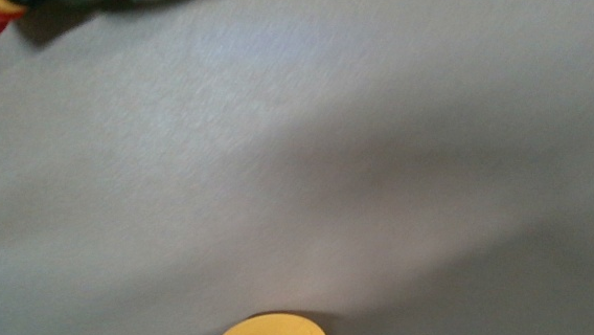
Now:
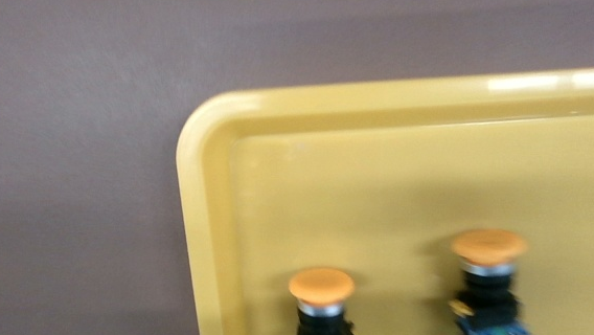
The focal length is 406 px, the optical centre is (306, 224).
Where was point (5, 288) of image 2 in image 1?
[419, 220]
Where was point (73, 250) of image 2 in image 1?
[544, 96]
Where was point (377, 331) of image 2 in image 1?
out of view
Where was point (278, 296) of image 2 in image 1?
out of view
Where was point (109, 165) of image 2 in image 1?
out of view
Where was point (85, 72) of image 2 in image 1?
out of view
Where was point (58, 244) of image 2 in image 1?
[510, 94]
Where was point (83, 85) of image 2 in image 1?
out of view
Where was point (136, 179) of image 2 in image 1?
out of view
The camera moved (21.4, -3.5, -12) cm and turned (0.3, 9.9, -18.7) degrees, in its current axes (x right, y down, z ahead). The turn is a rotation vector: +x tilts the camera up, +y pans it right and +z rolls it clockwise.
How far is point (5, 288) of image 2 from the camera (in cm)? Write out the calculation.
Same point in image 1: (419, 220)
Lens distortion: small
Corrected for the turn = (419, 220) rotated by (-0.3, -9.9, 18.7) degrees = (343, 246)
Disparity in x = 343 - 5 = 338 px
Pixels from centre = 343 - 306 = 37 px
Depth = (focal length * move right - pixels from centre * move ahead) / disparity = (406 * 21.4 - 37 * (-12)) / 338 = (8688.4 - (-444)) / 338 = 9132.4 / 338 = 27.0 cm
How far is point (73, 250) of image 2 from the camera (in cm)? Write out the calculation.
Same point in image 1: (544, 96)
Lens distortion: small
Corrected for the turn = (544, 96) rotated by (-0.3, -9.9, 18.7) degrees = (483, 174)
Disparity in x = 483 - 73 = 410 px
Pixels from centre = 483 - 306 = 177 px
Depth = (focal length * move right - pixels from centre * move ahead) / disparity = (406 * 21.4 - 177 * (-12)) / 410 = (8688.4 - (-2124)) / 410 = 10812.4 / 410 = 26.4 cm
